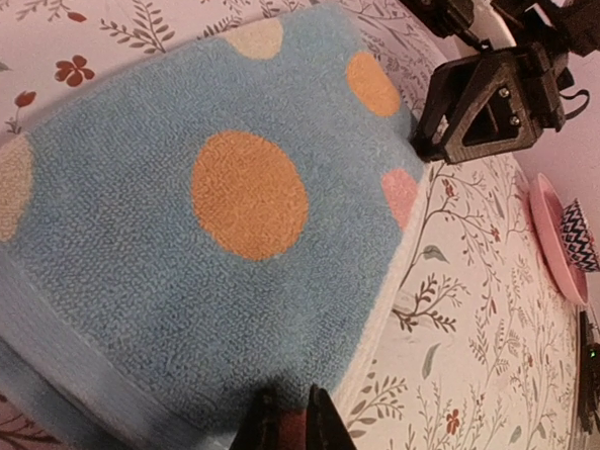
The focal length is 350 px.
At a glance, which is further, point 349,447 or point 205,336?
point 205,336

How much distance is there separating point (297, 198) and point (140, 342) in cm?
7.7

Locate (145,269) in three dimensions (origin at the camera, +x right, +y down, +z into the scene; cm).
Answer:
(-4.2, 1.2, 8.7)

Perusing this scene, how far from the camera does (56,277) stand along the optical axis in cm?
7.1

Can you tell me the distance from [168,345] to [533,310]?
322 millimetres

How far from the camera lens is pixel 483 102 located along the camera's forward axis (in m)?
0.18

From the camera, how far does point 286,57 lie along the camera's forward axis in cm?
16.6

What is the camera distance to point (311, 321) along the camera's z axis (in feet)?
0.37

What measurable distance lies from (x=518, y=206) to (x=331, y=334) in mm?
352

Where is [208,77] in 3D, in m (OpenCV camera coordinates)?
(-0.037, -0.060, 0.128)

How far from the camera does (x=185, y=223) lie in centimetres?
9.9

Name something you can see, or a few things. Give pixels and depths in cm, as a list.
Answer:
- zigzag-patterned cup (578, 237): 36.5 cm

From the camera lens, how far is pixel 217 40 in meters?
0.14

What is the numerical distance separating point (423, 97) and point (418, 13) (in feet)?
0.33

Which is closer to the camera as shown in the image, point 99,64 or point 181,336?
point 181,336

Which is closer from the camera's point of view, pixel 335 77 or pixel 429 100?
pixel 335 77

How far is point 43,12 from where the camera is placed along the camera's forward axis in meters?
0.10

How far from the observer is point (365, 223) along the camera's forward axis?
0.15 meters
